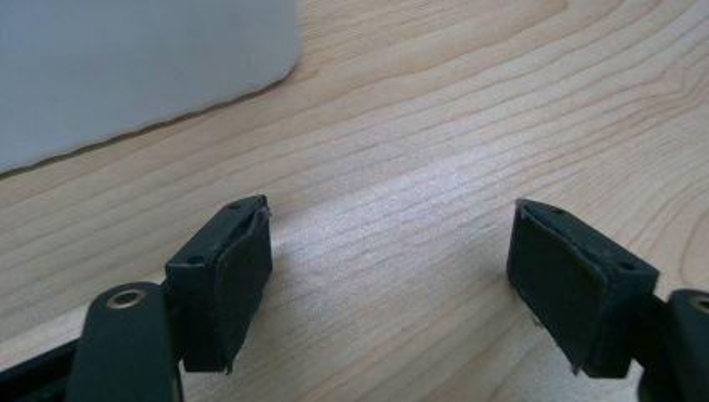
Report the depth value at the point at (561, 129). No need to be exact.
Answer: The camera is 5 inches from the point at (561, 129).
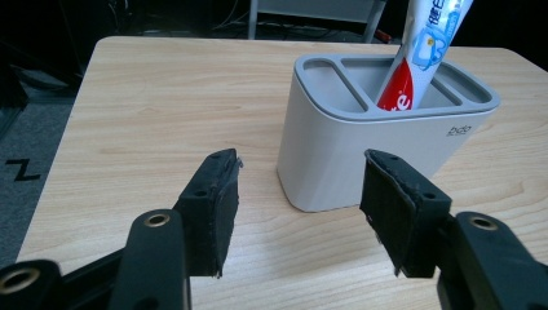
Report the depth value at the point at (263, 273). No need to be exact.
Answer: The camera is 8 inches from the point at (263, 273).
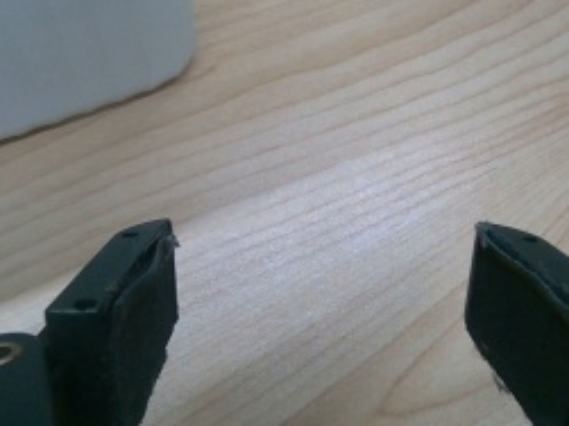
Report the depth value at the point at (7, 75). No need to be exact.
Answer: The camera is 5 inches from the point at (7, 75).
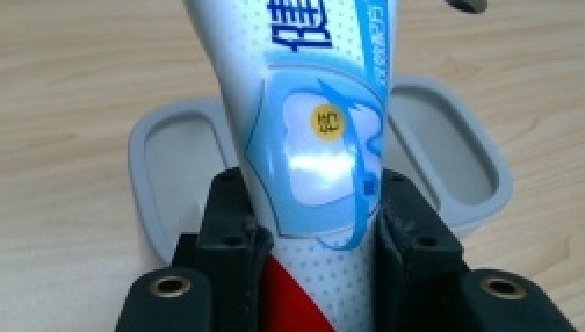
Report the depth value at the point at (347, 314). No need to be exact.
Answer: The camera is 3 inches from the point at (347, 314).
